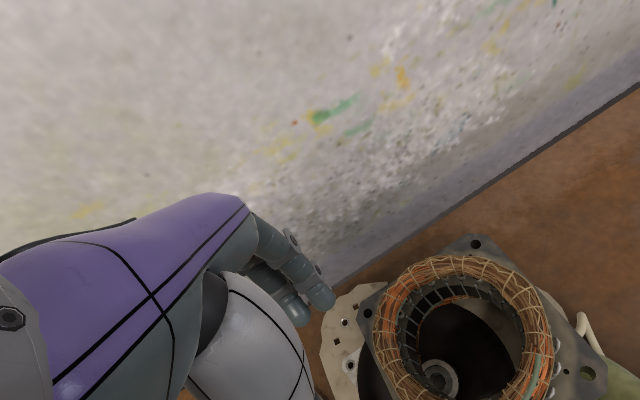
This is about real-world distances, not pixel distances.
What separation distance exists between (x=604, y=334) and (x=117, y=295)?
1.048 feet

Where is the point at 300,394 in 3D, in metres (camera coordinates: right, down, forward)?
(-0.005, 0.052, 0.093)

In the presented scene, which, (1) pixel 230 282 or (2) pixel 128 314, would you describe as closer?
(2) pixel 128 314

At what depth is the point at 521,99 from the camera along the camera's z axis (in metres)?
0.340

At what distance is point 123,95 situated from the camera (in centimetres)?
21.1

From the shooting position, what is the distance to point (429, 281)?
0.772ft

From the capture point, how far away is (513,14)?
0.271 m

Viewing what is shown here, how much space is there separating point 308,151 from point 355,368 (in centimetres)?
18.3

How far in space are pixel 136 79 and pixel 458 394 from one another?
314 millimetres

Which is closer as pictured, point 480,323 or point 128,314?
point 128,314

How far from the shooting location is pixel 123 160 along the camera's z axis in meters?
0.239

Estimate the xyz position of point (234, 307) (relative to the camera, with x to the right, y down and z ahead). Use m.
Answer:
(-0.021, 0.026, 0.085)

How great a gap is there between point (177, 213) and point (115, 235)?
1.02 inches

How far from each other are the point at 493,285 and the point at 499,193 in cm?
15.7

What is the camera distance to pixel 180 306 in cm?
7.0

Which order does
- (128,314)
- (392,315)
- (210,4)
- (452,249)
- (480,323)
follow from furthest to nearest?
(480,323), (452,249), (392,315), (210,4), (128,314)

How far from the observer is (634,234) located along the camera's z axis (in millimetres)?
275

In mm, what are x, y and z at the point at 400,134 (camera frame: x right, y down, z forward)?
(72, -59, 314)

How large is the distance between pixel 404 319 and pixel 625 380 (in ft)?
0.432

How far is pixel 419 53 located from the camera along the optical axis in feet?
0.869

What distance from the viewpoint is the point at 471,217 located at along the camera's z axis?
1.135ft

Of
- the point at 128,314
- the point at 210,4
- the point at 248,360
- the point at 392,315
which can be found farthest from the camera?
the point at 392,315

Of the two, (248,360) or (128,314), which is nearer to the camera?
(128,314)
